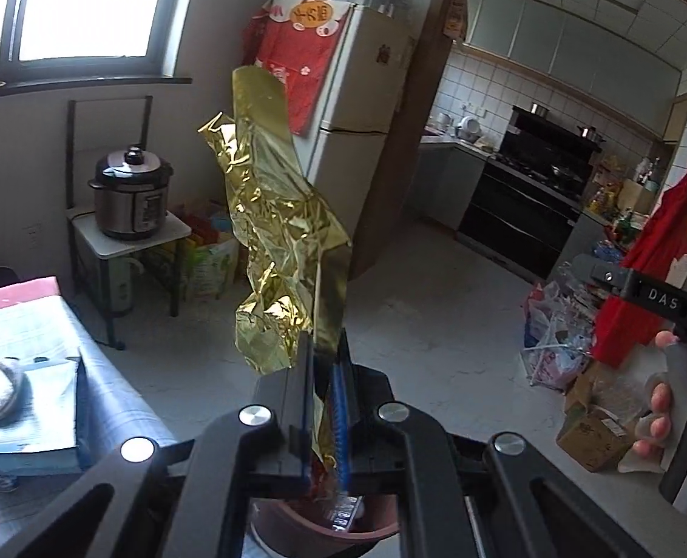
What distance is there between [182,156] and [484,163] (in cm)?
237.2

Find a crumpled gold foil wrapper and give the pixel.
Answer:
(279, 232)

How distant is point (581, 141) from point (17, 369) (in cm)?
366.2

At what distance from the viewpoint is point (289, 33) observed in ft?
4.149

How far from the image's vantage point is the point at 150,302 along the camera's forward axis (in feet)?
4.956

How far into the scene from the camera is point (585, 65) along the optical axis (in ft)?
7.410

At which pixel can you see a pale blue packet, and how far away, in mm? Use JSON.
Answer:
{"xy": [42, 423], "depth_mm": 261}

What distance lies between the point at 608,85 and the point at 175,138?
10.554 ft

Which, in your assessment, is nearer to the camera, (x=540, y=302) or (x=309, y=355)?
(x=309, y=355)

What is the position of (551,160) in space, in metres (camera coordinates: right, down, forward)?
(1.859, -1.002, 2.815)

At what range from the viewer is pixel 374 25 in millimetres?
1160

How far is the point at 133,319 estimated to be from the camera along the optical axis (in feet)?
4.569

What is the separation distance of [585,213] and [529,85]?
1337mm

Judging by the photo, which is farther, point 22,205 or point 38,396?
point 22,205

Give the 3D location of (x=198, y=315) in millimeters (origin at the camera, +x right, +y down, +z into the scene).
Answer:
(-633, 166, 1558)

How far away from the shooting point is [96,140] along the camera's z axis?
1130mm

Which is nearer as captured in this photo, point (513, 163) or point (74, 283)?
point (74, 283)

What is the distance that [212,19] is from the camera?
1.222 m

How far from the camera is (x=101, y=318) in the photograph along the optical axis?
131.3cm
